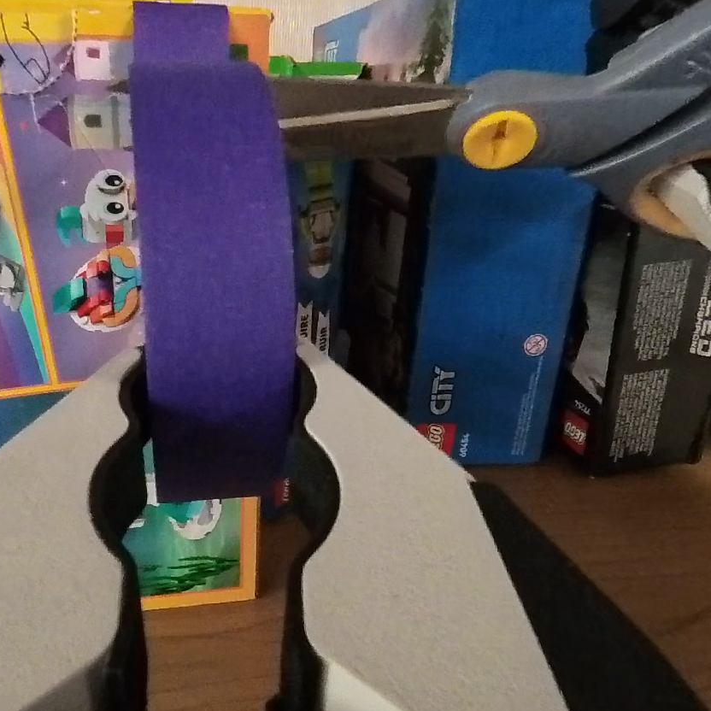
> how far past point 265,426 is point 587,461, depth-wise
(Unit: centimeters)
Approximately 24.9 centimeters
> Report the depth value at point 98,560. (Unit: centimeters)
Approximately 7.6 centimeters
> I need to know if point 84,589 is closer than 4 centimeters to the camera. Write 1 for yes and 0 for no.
0
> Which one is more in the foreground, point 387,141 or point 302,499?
Point 302,499
